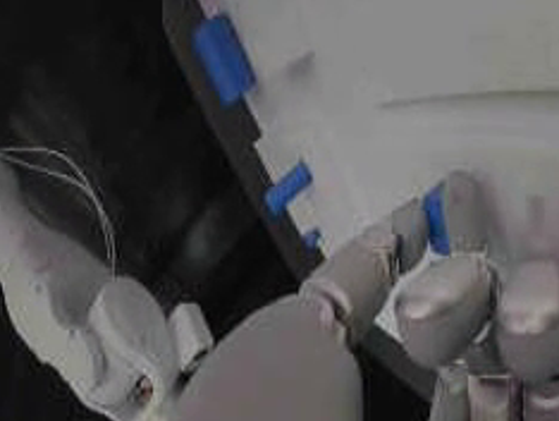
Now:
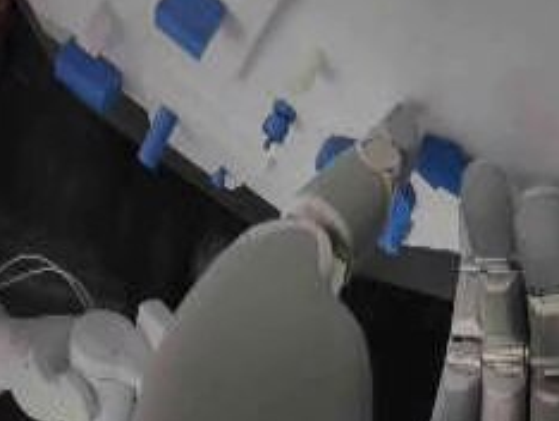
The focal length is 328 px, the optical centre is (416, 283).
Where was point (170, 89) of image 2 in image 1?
[324, 161]
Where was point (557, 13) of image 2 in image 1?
out of view
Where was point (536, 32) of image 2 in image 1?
out of view
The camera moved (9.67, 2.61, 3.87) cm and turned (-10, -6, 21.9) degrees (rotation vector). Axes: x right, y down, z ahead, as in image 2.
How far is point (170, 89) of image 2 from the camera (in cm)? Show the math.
Match in image 1: (324, 161)
Lens distortion: too large to triangulate
Depth by eye ≈ 16.9 cm
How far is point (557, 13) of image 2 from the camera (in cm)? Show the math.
Match in image 1: out of view, so can't triangulate
Depth by eye ≈ 6.8 cm
